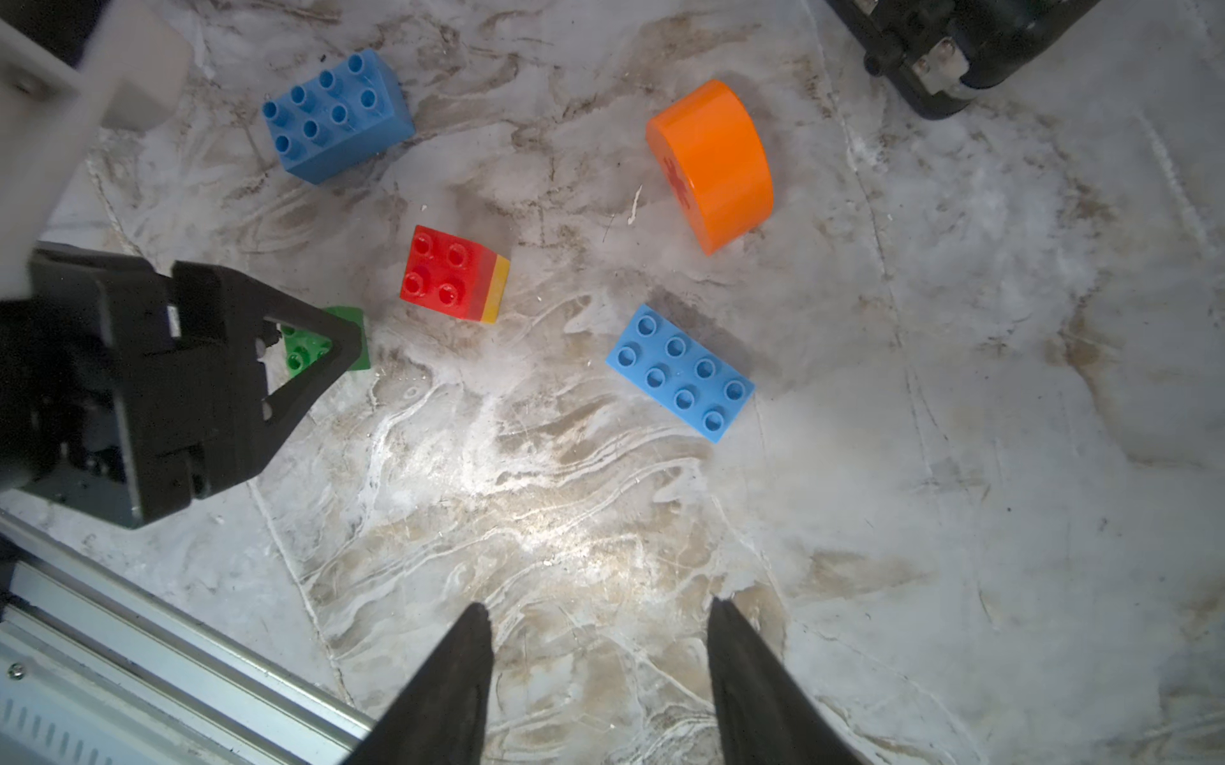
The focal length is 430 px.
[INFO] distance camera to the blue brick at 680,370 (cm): 20
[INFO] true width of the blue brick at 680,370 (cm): 3
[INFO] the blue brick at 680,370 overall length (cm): 6
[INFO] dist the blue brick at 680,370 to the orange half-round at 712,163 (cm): 8
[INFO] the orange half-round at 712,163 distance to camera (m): 0.17
